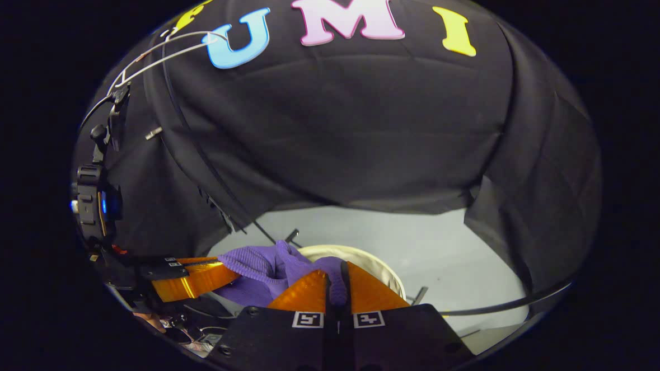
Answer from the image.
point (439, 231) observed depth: 803 mm
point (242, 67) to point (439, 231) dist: 1266 mm
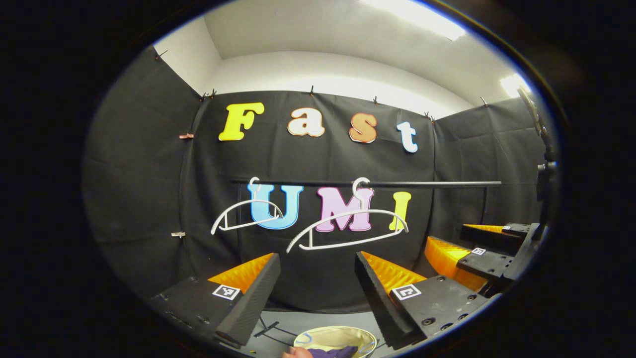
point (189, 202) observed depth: 797 mm
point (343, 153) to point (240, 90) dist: 995 mm
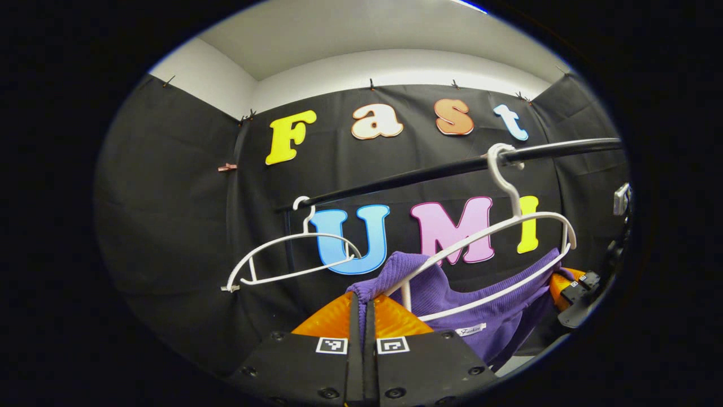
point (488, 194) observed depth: 642 mm
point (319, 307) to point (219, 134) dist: 1198 mm
